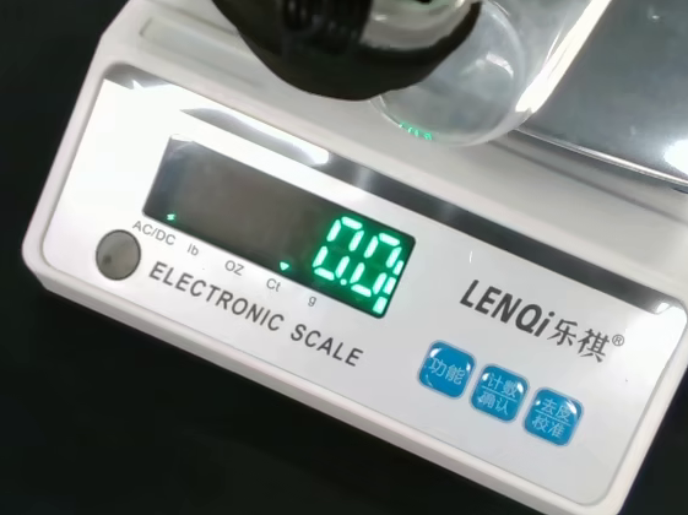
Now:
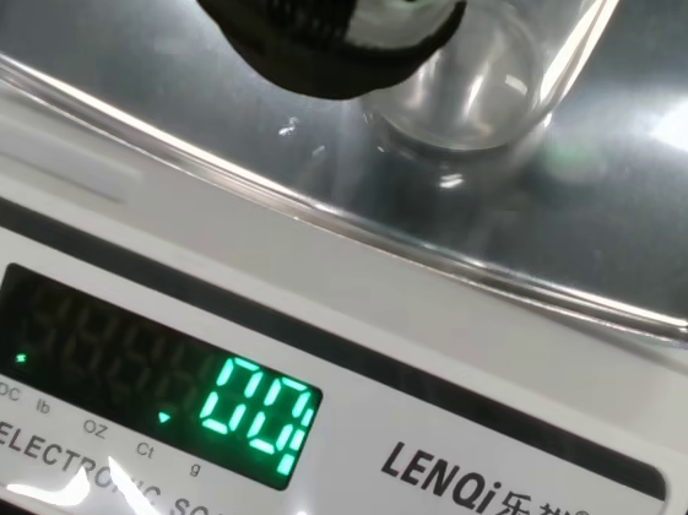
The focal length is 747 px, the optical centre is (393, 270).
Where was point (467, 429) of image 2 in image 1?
[529, 269]
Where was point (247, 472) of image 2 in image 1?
[352, 304]
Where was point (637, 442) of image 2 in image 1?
[663, 279]
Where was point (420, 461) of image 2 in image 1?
[490, 295]
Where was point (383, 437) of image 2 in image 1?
[462, 275]
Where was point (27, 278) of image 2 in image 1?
[184, 148]
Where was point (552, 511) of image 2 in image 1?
[594, 335]
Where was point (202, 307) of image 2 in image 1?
[322, 171]
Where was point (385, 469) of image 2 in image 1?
[463, 301]
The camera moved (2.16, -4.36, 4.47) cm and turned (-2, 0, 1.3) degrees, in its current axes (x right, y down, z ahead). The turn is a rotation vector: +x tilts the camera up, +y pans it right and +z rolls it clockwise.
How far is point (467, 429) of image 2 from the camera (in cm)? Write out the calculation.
In image 1: (529, 269)
Lens distortion: small
Corrected for the turn = (529, 269) rotated by (2, 0, -1.3) degrees = (529, 240)
Parallax in y = 240 - 429 = -189 px
Pixels from centre = 240 - 270 = -30 px
Depth = (focal length * move down - pixels from centre * move ahead) / parallax = (747 * (-4.36) - (-30) * 4.47) / (-189) = (-3256.92 - (-134.1)) / (-189) = -3122.82 / (-189) = 16.5 cm
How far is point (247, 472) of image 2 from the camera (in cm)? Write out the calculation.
In image 1: (352, 304)
Lens distortion: small
Corrected for the turn = (352, 304) rotated by (2, 0, -1.3) degrees = (353, 279)
Parallax in y = 279 - 472 = -193 px
Pixels from centre = 279 - 270 = 9 px
Depth = (focal length * move down - pixels from centre * move ahead) / parallax = (747 * (-4.36) - 9 * 4.47) / (-193) = (-3256.92 - 40.23) / (-193) = -3297.15 / (-193) = 17.1 cm
